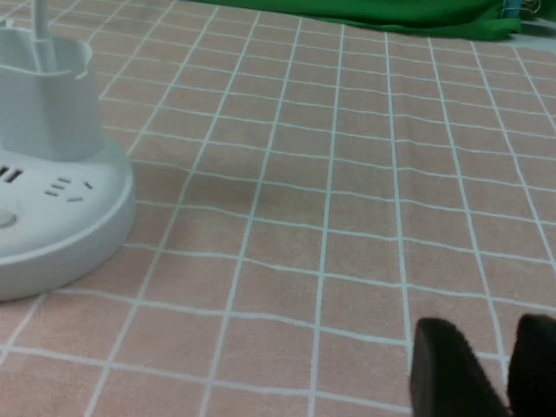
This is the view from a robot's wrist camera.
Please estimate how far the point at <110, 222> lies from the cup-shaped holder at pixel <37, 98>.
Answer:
7.6 cm
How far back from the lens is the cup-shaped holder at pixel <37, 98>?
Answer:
28.8 cm
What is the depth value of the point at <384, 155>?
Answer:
40.4 cm
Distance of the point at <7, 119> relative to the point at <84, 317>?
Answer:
12.2 cm
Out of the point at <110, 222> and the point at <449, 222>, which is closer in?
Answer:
the point at <110, 222>
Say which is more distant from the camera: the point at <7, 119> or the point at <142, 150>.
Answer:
the point at <142, 150>
